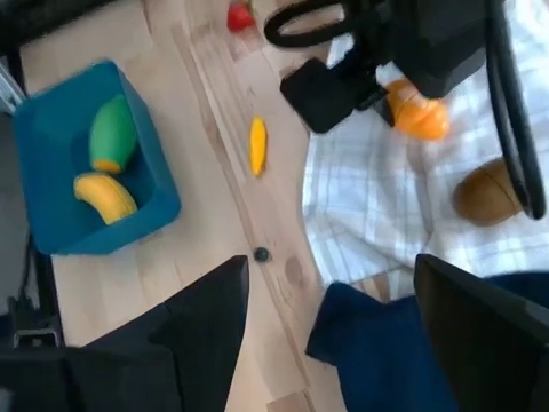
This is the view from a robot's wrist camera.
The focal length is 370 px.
The spot at pixel 547,242 is it farther from camera than the spot at pixel 254,49? no
The spot at pixel 18,112 is it farther from camera than the spot at pixel 466,61? yes
The spot at pixel 238,349 is it farther from camera than the spot at pixel 264,140? no
The spot at pixel 238,349 and the spot at pixel 547,242: distance? Report lengths in metres. Best guess: 0.308 meters.
What's the depth to the spot at pixel 223,63? Report lengths in metres. 0.454 meters.
What's the 3D distance the spot at pixel 264,140 to the spot at pixel 466,61? Report lengths in metres. Looks like 0.229 meters.
Estimate how far the spot at pixel 254,49 lies from the spot at pixel 18,112 in the physical scene. Report lengths in metres. 0.268 meters
